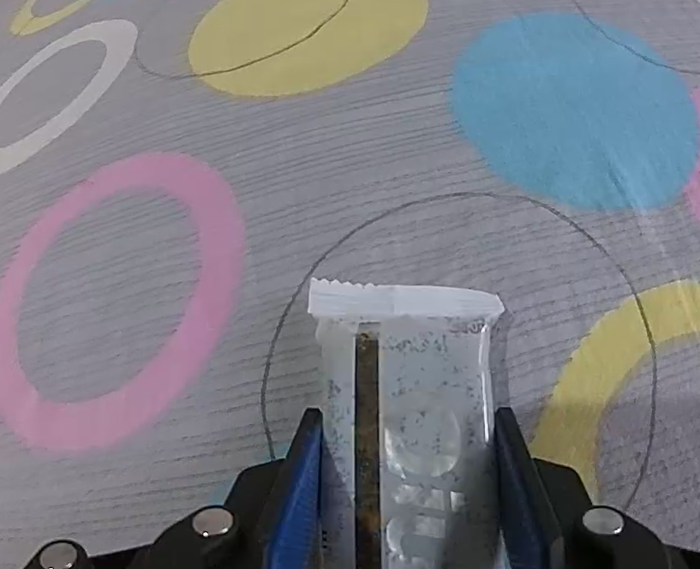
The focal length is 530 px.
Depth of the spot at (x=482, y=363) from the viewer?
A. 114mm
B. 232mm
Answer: A
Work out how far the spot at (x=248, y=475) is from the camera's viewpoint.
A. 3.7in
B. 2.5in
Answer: A
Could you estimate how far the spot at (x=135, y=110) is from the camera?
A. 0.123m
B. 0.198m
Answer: B
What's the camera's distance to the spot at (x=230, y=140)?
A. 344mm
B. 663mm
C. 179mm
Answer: C
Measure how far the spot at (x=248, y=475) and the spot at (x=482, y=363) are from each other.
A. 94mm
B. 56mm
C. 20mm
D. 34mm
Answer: B
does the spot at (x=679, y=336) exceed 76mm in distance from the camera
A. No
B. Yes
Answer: B
